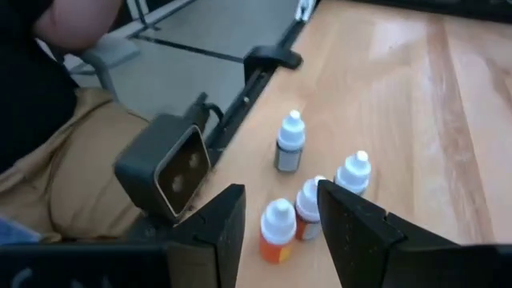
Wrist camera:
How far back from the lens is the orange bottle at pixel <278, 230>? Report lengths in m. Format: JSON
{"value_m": 0.123}

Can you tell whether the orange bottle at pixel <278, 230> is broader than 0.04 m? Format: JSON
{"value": false}

